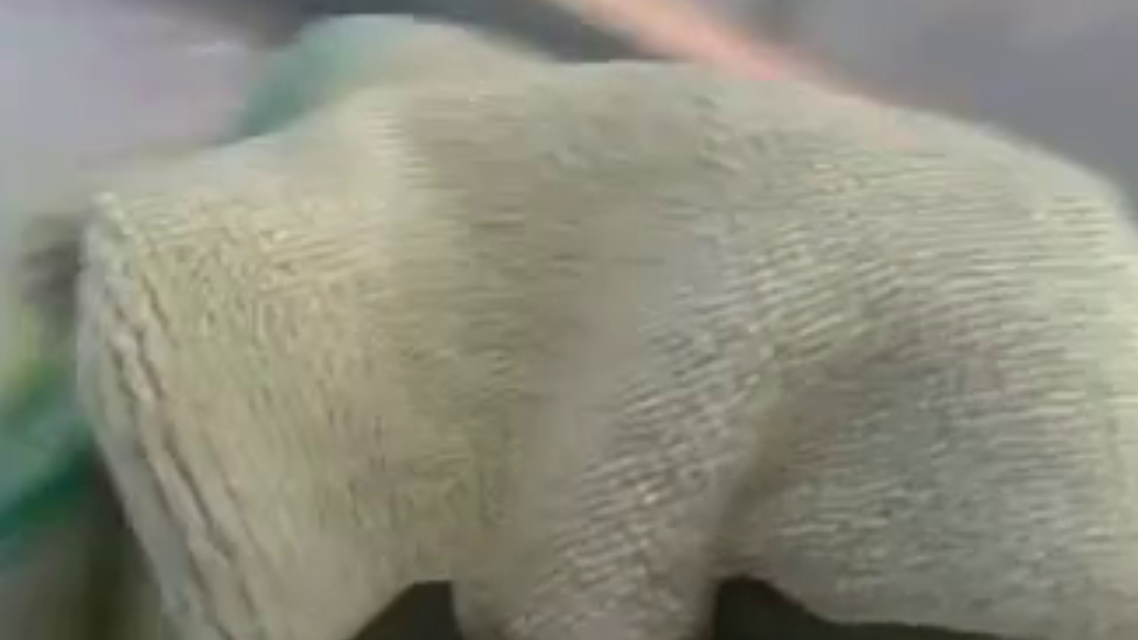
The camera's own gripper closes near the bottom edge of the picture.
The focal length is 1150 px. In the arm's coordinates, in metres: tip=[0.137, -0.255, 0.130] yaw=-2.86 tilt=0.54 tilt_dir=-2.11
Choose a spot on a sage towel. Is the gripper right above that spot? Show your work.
Sage towel: pixel (751, 400)
Spot straight below the gripper: (593, 626)
Offset right in the picture ≈ 0.010 m
Offset up in the picture ≈ 0.021 m
Picture right, in the arm's axes = (cos(yaw), sin(yaw)) = (cos(-2.86), sin(-2.86)) = (-0.961, -0.278)
Picture up, in the arm's axes = (-sin(yaw), cos(yaw)) = (0.278, -0.961)
Move = offset right × picture right + offset up × picture up = 0.010 × (-0.961, -0.278) + 0.021 × (0.278, -0.961) = (-0.004, -0.023) m
Target = tip + move = (0.137, -0.255) + (-0.004, -0.023) = (0.133, -0.278) m
Length of the move = √((-0.004)² + (-0.023)²) = 0.023 m
Lined up (within 0.02 m)? 0.023 ≥ 0.02, so no
